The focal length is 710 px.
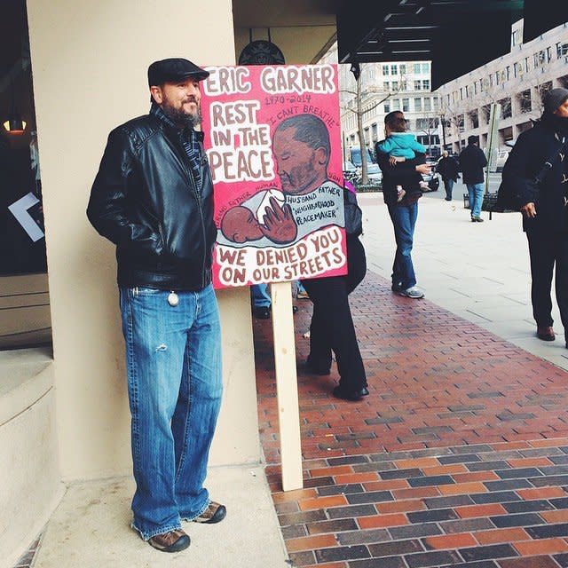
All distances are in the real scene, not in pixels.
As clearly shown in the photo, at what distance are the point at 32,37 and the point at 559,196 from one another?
14.5ft

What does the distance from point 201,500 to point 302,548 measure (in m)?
0.56

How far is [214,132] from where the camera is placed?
3.50 m

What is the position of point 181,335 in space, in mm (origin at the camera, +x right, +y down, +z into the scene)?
(-441, 223, 3076)

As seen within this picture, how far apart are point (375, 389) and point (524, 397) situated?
1046mm

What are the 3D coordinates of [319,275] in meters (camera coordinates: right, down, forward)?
(0.19, -0.04, 3.72)

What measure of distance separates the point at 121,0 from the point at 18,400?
2.00m

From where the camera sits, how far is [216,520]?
3326 millimetres

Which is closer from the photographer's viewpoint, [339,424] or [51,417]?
[51,417]

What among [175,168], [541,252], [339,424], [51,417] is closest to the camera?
[175,168]

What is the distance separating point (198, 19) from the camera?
11.9ft

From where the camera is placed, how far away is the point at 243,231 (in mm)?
3576

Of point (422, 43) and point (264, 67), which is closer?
point (264, 67)

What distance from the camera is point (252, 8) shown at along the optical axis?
9.38 m

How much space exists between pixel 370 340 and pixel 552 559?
389cm

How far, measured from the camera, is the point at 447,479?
3.72 metres

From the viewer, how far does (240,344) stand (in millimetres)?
3824

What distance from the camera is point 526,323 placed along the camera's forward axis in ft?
23.4

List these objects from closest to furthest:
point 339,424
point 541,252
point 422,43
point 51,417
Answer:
point 51,417, point 339,424, point 541,252, point 422,43

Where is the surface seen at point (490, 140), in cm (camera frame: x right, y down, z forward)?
(500, -347, 1731)

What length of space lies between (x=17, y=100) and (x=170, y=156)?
2.53 meters

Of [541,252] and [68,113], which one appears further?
[541,252]

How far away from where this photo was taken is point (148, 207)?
2943 mm
